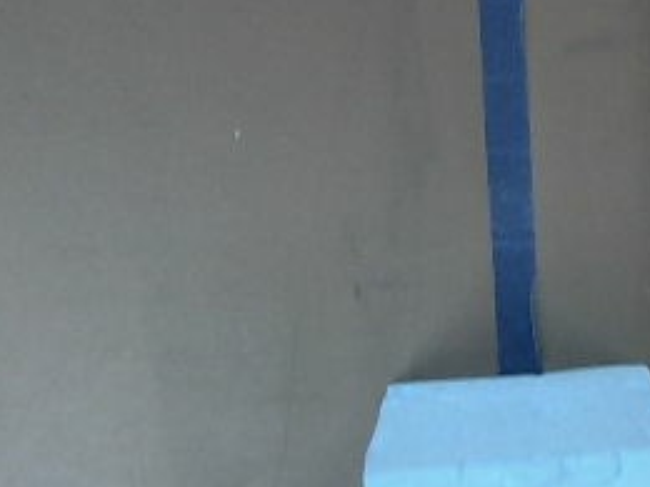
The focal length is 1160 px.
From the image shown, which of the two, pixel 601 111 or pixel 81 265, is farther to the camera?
pixel 81 265

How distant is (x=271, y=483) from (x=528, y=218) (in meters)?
0.088

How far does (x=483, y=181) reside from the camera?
257mm

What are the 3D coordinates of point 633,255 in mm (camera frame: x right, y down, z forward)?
(69, 3, 255)

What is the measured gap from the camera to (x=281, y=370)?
0.272 m

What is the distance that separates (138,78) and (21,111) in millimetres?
28

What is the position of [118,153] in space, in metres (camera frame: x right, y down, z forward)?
(-0.045, -0.020, 0.268)

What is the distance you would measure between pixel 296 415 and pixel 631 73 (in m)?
0.109

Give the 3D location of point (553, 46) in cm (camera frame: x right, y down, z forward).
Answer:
(4.9, -4.3, 24.9)

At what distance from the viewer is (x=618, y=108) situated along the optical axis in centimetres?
25.0

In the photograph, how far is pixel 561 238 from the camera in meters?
0.256

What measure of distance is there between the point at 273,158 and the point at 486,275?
0.054 metres

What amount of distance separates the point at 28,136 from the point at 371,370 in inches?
3.65

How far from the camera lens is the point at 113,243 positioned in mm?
272

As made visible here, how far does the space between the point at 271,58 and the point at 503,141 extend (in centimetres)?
5.4

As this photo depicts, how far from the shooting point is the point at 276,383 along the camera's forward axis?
0.272 m

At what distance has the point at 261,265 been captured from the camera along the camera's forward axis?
0.268 meters

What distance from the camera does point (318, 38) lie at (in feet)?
0.843

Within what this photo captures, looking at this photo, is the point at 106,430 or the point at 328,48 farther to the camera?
the point at 106,430

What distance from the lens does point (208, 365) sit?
274 millimetres

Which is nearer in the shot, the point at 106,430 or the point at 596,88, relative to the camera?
the point at 596,88
